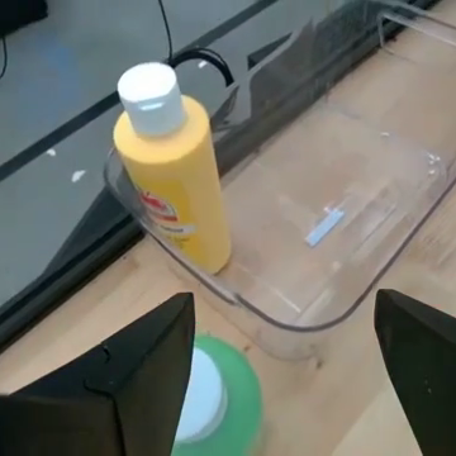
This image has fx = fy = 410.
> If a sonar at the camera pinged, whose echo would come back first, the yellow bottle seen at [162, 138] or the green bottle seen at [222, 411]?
the green bottle
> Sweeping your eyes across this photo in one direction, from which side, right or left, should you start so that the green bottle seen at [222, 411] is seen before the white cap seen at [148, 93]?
right
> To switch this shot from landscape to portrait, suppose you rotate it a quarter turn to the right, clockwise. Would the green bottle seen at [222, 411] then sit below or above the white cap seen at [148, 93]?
below
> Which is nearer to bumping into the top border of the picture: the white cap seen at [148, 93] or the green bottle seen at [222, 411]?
the white cap
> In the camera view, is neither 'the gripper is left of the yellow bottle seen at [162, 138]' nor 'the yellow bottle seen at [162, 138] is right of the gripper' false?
no
